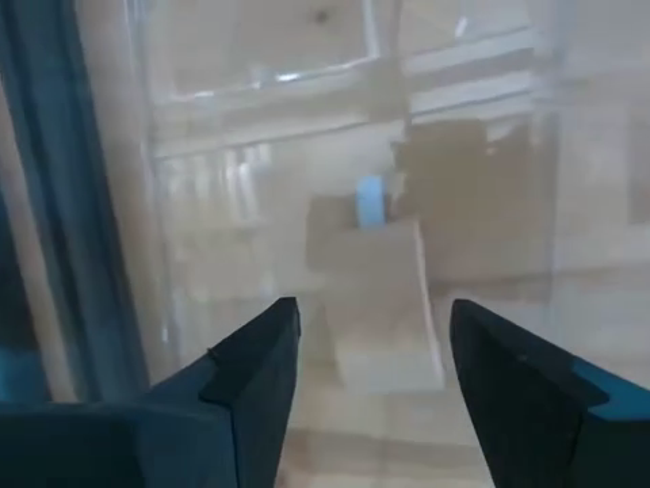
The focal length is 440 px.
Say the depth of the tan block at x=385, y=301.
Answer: 160mm, roughly.
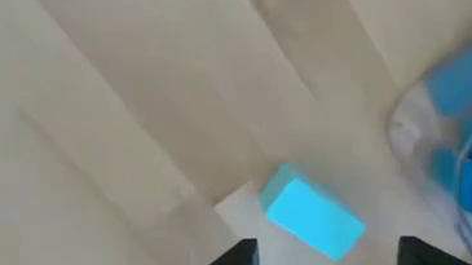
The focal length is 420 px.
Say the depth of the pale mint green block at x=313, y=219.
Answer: 254mm, roughly.
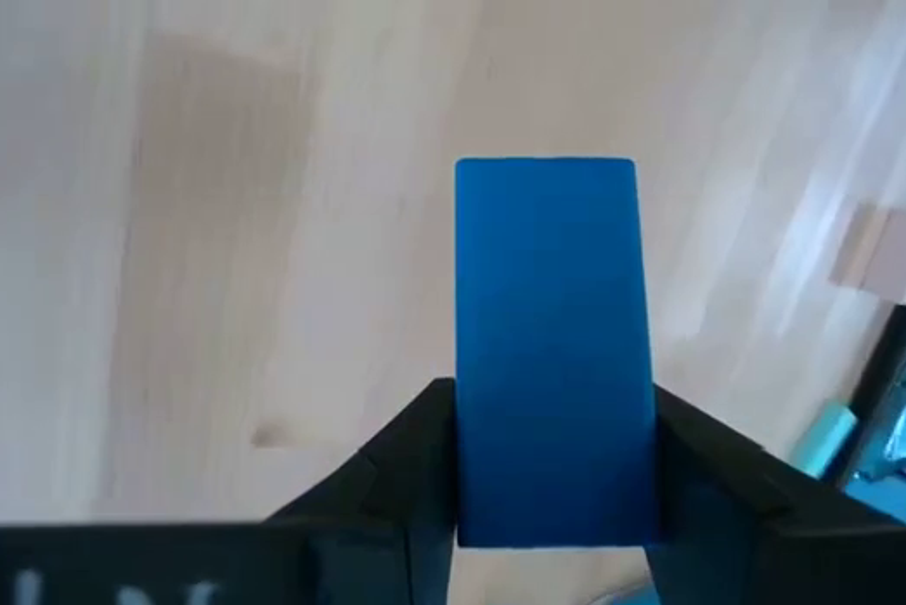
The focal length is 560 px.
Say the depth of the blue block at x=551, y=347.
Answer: 85mm, roughly.
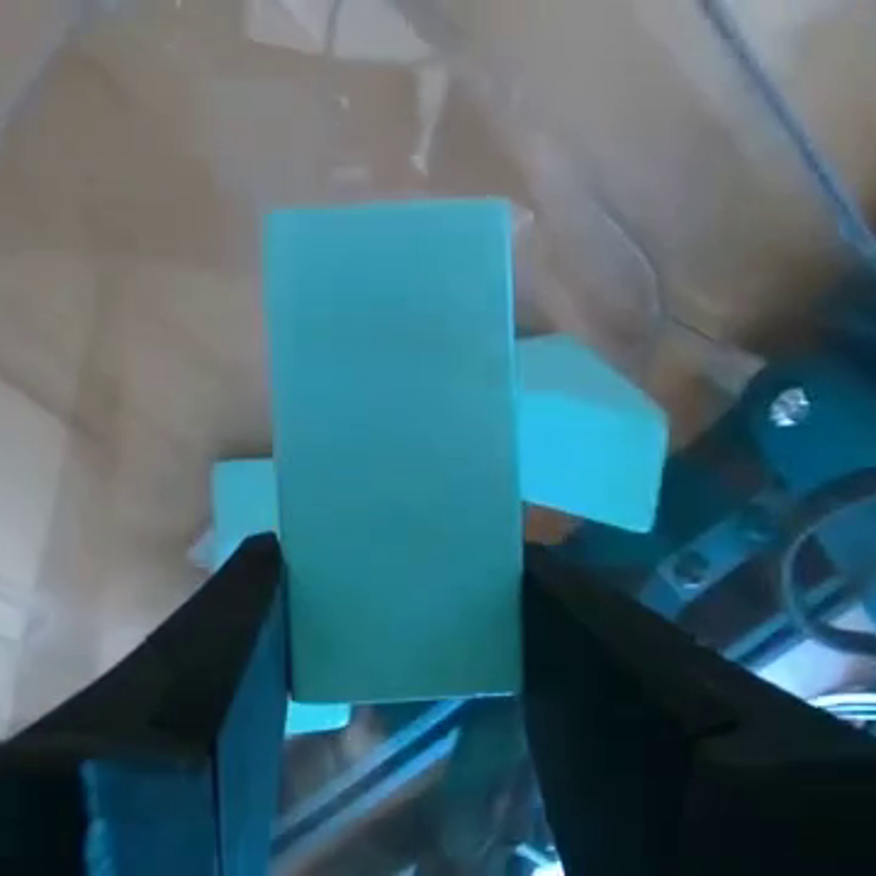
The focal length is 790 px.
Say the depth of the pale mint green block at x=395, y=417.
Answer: 92mm, roughly.
